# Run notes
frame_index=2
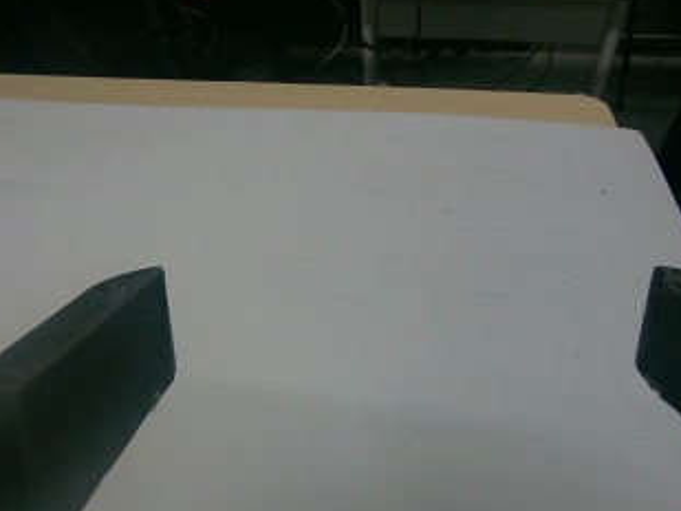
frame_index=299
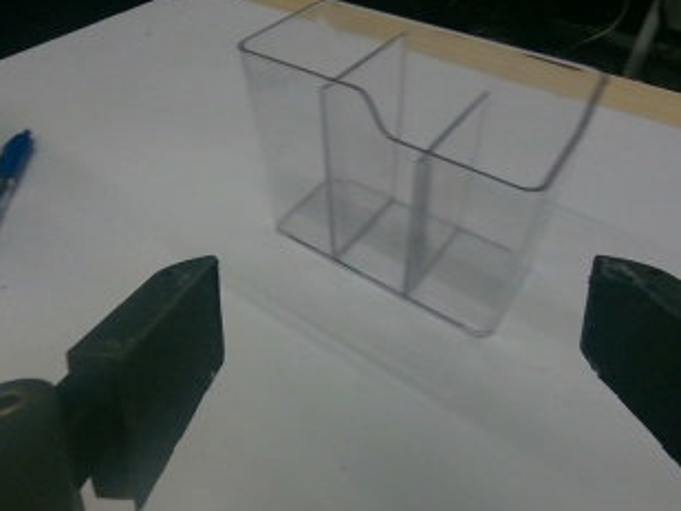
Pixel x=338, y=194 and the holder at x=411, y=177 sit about 4.1 centimeters from each other.
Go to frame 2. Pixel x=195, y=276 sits 27.4 centimeters from the camera.
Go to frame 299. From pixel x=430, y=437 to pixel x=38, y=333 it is 18.1 centimeters.
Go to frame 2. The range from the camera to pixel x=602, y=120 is 39.5 centimeters.
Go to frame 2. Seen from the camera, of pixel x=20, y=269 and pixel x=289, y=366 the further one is pixel x=20, y=269.
